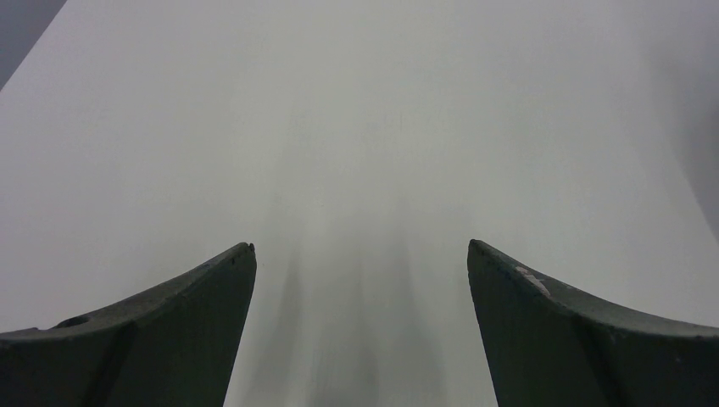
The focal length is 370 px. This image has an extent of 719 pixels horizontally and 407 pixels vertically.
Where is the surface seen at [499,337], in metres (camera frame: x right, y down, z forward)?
(0.042, 0.042, 0.115)

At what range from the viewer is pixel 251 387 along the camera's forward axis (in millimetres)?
180

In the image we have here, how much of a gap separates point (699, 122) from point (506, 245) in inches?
7.33

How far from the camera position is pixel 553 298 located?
0.285 feet

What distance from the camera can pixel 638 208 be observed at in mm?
229

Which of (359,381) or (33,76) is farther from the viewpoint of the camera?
(33,76)

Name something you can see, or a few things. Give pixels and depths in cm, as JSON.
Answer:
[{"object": "table", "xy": [357, 127], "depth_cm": 25.7}]

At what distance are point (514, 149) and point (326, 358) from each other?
0.592ft

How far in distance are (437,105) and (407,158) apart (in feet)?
0.176

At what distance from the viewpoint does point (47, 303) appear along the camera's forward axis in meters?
0.194

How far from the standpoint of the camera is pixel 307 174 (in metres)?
0.238

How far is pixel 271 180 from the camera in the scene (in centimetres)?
23.5

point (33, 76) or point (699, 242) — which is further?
point (33, 76)

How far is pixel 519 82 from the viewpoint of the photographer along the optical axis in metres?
0.282

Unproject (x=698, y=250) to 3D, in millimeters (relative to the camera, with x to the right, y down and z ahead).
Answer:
(198, 27, 215)

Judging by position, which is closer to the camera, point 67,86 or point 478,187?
point 478,187

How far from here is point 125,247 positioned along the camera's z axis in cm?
21.0

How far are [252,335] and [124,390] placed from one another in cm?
13.0
